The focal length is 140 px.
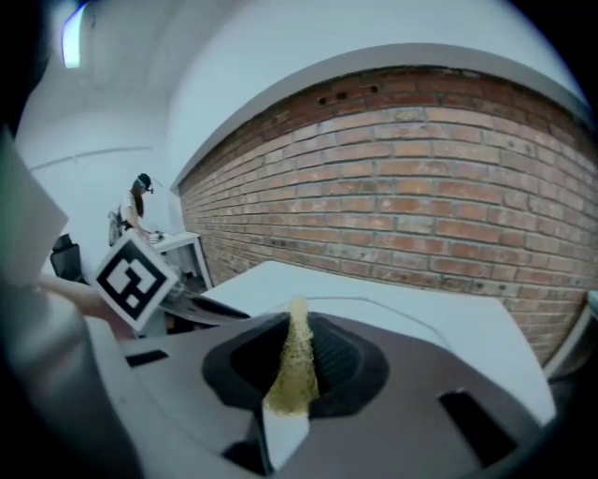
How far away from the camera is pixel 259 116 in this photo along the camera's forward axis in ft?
1.833

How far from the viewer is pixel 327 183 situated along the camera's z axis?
0.484m

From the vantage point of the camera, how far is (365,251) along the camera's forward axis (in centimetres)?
46.8

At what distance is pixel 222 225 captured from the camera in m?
0.986

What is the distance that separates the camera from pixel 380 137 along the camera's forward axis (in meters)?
0.344

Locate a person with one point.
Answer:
(139, 200)

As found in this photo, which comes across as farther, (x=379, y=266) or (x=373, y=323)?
(x=379, y=266)

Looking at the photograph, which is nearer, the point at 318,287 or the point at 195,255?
the point at 318,287

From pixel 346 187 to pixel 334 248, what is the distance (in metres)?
0.228

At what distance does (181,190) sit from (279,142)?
1.784m

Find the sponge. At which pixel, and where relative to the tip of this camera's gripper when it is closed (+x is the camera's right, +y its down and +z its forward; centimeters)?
[294, 360], offset (0.3, 3.5, -2.1)

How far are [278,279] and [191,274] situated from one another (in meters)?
2.188

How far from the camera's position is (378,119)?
0.327 meters

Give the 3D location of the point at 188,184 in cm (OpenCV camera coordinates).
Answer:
(-127.5, -64.3, 129.5)

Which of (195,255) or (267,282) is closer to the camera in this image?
(267,282)

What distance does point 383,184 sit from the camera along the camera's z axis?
15.12 inches

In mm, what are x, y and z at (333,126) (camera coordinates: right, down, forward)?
(116, -404, 412)

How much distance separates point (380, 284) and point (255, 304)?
13.68 inches

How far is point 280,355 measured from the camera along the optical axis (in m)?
0.091
